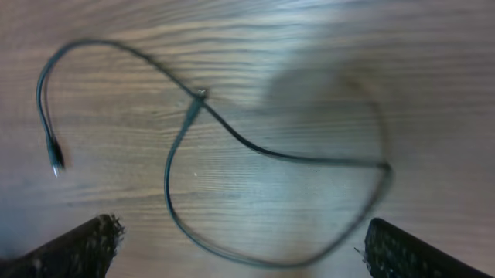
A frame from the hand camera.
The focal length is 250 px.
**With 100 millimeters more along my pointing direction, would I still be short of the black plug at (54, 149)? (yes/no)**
yes

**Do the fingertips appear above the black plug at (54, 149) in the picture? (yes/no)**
no

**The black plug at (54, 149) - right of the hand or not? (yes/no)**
no

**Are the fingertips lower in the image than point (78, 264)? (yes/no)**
no

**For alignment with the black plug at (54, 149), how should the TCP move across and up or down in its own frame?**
left by 233 millimeters, then down by 67 millimeters

